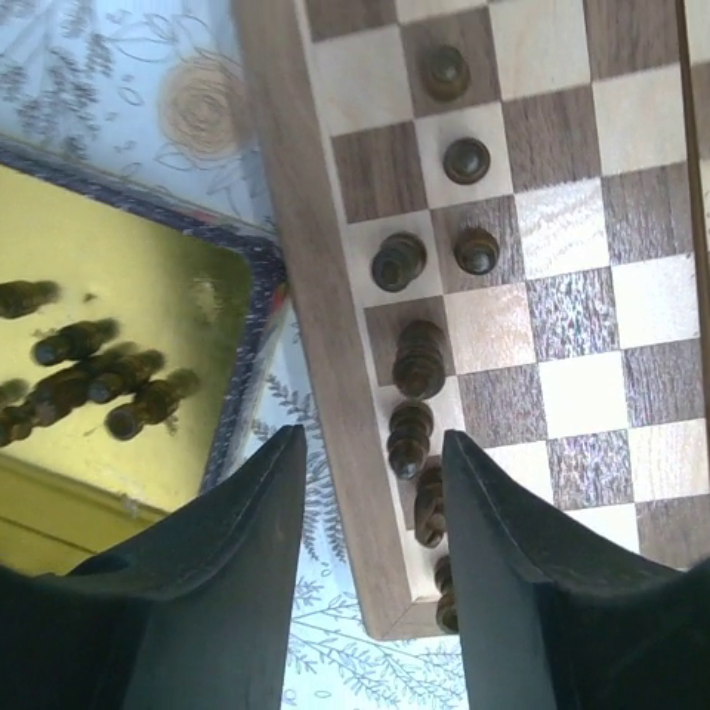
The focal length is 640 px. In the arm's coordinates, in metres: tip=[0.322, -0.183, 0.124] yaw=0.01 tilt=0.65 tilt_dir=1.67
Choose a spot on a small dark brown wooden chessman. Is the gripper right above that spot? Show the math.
Small dark brown wooden chessman: at (15, 299)
Going straight down, the gripper lands at: (389, 389)
Offset right in the picture ≈ -0.156 m
Offset up in the picture ≈ 0.019 m
Picture right, in the arm's axes = (cos(yaw), sin(yaw)) = (cos(0.01), sin(0.01)) = (1.000, 0.010)
Picture up, in the arm's axes = (-sin(yaw), cos(yaw)) = (-0.010, 1.000)
Move = offset right · picture right + offset up · picture up = -0.156 · (1.000, 0.010) + 0.019 · (-0.010, 1.000) = (-0.156, 0.017) m
New position = tip + move = (0.322, -0.183) + (-0.156, 0.017) = (0.166, -0.166) m
Distance to move = √((-0.156)² + 0.017²) = 0.157 m
Lined up (within 0.02 m)? 0.157 ≥ 0.02, so no
